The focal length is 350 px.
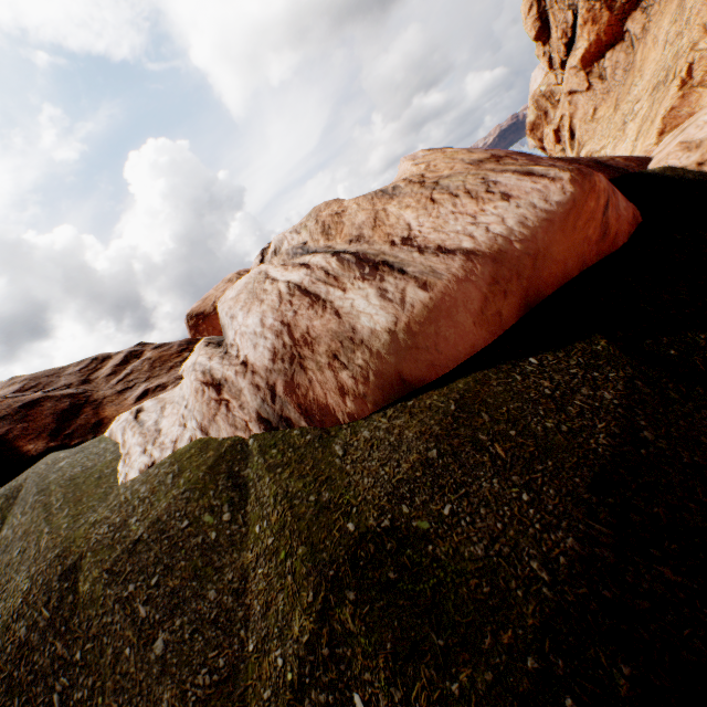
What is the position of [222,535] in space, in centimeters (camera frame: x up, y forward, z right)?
(-162, 315, -117)

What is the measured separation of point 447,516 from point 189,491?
98.7 inches

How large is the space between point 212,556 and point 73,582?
1367 mm

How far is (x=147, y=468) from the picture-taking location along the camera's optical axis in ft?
13.4

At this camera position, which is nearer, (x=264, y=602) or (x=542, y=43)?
(x=264, y=602)

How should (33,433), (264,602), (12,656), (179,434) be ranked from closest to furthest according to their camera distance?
(264,602), (12,656), (179,434), (33,433)

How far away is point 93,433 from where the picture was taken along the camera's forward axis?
5910 mm

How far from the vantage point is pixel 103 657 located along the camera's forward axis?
2771mm

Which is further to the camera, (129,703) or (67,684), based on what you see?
(67,684)

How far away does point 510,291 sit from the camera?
12.8 feet

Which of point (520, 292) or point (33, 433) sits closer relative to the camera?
point (520, 292)

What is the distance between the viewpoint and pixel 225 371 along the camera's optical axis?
4.34m

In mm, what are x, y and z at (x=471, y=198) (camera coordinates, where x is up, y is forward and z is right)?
(2055, 4680, 1557)

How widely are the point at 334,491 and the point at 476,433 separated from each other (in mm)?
1327

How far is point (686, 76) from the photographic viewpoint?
23.0 meters

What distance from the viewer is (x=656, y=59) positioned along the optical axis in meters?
24.8

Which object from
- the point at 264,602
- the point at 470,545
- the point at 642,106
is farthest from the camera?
the point at 642,106

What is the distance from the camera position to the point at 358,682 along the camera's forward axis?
2.18 metres

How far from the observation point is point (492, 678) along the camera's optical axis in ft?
6.66

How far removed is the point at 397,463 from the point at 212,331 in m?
45.2

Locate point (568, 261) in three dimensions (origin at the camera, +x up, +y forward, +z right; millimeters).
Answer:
(1076, 4125, 2507)

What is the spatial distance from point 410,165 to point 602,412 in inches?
248

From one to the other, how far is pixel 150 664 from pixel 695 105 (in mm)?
36462
